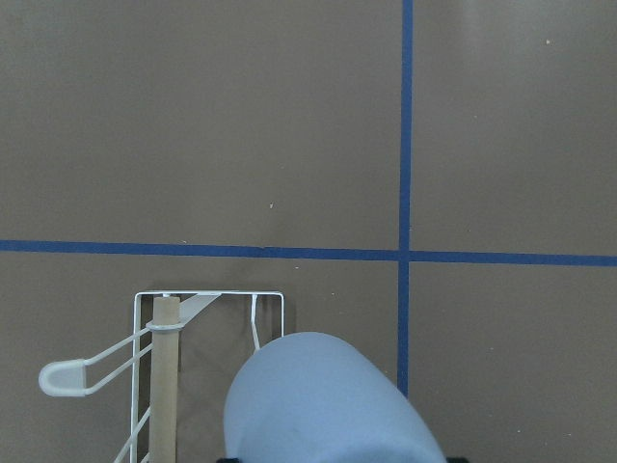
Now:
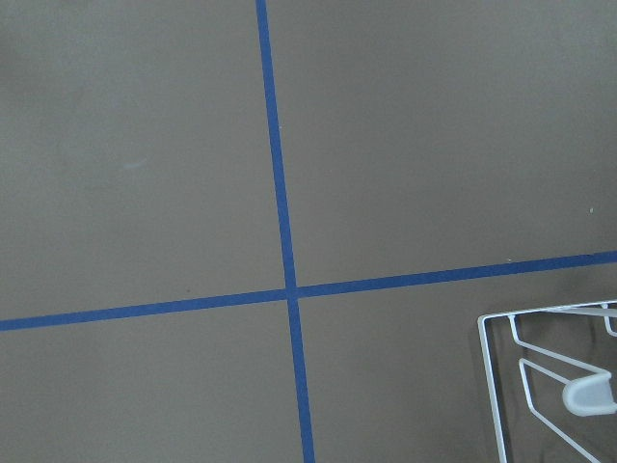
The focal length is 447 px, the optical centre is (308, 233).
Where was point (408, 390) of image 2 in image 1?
[61, 353]
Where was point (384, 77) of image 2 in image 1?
[97, 36]
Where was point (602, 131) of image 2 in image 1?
[298, 130]
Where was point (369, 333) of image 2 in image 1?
[33, 294]
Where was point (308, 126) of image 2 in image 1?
[9, 73]
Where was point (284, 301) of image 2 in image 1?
out of view
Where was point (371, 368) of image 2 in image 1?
[28, 328]
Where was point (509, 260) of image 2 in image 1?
[183, 242]
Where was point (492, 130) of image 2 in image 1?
[193, 111]
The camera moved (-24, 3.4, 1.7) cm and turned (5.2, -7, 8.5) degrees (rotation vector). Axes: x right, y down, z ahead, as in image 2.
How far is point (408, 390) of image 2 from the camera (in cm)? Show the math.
In image 1: (61, 353)
Lens distortion: small
Without the rotation = (61, 353) rotated by (-5.2, 7, -8.5) degrees = (144, 420)
Shift in x = 144 - 408 = -264 px
Pixels from centre = 144 - 308 = -164 px
Depth = (focal length · move right - pixels from centre · move ahead) / shift = (447 · (-24) - (-164) · 1.7) / (-264) = (-10728 - (-278.8)) / (-264) = -10449.2 / (-264) = 39.6 cm
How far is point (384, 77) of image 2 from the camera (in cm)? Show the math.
In image 1: (97, 36)
Lens distortion: small
Without the rotation = (97, 36) rotated by (-5.2, 7, -8.5) degrees = (144, 117)
Shift in x = 144 - 384 = -240 px
Pixels from centre = 144 - 308 = -164 px
Depth = (focal length · move right - pixels from centre · move ahead) / shift = (447 · (-24) - (-164) · 1.7) / (-240) = (-10728 - (-278.8)) / (-240) = -10449.2 / (-240) = 43.5 cm
